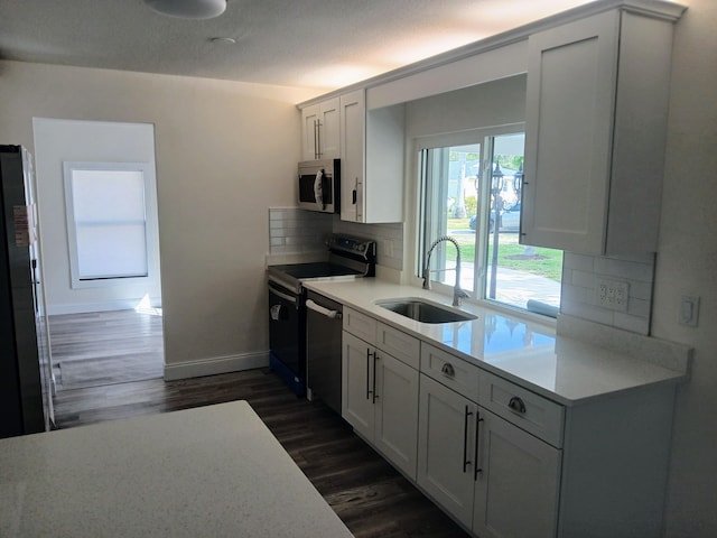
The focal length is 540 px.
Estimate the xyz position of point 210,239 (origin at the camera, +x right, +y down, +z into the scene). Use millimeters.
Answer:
(-1217, -243, 4445)

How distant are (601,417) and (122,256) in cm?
668

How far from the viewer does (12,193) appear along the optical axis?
2.58 meters

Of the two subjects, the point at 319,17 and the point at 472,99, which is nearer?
the point at 319,17

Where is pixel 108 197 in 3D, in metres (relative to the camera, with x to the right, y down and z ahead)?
(-3.25, -0.92, 7.04)

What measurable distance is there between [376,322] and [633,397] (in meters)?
1.39

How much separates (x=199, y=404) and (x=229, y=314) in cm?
88

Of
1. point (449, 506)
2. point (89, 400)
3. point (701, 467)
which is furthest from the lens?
point (89, 400)

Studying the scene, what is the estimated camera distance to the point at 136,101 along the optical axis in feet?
13.4

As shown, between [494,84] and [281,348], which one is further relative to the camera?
[281,348]

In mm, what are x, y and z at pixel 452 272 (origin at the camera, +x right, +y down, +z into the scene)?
(620, 26, 3594)

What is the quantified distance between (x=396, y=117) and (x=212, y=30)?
1.36 m

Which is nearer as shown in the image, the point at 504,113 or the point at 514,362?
the point at 514,362

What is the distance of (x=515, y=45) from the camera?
7.92ft

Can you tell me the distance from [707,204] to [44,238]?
692 cm

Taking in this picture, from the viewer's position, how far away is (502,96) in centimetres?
293

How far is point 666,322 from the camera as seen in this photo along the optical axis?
2105 mm

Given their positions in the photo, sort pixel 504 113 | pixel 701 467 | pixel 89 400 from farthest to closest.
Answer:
1. pixel 89 400
2. pixel 504 113
3. pixel 701 467

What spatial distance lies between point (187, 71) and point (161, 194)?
37.3 inches

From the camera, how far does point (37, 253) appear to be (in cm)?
312

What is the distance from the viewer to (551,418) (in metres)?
1.85

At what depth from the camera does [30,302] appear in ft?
8.82

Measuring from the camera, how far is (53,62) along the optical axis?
3.70m
